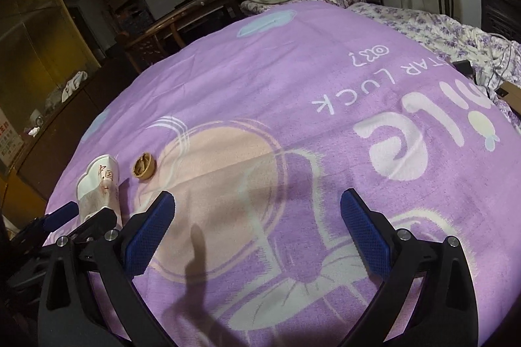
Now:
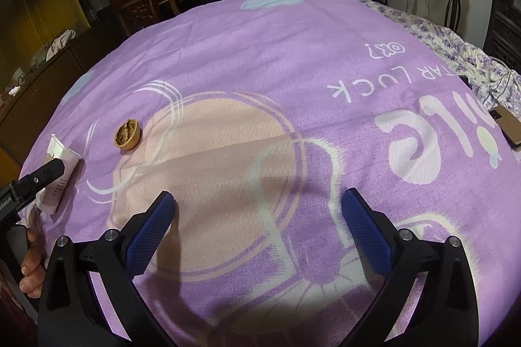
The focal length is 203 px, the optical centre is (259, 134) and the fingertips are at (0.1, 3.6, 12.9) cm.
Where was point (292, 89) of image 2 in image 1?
[279, 110]
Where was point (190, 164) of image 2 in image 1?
[194, 186]
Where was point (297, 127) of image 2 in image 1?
[283, 144]
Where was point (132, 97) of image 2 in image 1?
[145, 133]
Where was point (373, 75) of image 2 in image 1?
[356, 83]
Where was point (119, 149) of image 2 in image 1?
[138, 179]
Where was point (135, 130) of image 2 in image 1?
[149, 161]
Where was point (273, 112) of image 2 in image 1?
[263, 134]
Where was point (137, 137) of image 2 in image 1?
[152, 168]
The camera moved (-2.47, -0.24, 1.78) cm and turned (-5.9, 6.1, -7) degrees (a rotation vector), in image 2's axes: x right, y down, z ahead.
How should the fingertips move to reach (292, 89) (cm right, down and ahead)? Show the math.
Match in image 1: (279, 110)
Lens distortion: small
Without the rotation = (279, 110) rotated by (5.9, -6.1, 7) degrees = (262, 90)
Parallax in x = 262 - 292 = -30 px
Pixels from centre = 262 - 259 = 3 px
Depth = (focal length * move right - pixels from centre * move ahead) / parallax = (203 * (-2.47) - 3 * 1.78) / (-30) = (-501.41 - 5.34) / (-30) = -506.75 / (-30) = 16.9 cm
Right of the camera ~ 2.8 cm
Down from the camera ~ -3.9 cm
From the fingertips = (right, down, depth) - fingertips = (2.8, -3.9, 16.9) - (0.1, 3.6, 12.9) = (2.7, -7.5, 4.0) cm
Between the fingers? no
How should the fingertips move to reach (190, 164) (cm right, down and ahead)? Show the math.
Match in image 1: (194, 186)
Lens distortion: too large to triangulate
Estimated depth ~ 13.5 cm
Right of the camera ~ -4.8 cm
Down from the camera ~ 2.1 cm
From the fingertips = (right, down, depth) - fingertips = (-4.8, 2.1, 13.5) - (0.1, 3.6, 12.9) = (-4.9, -1.5, 0.6) cm
Between the fingers? maybe
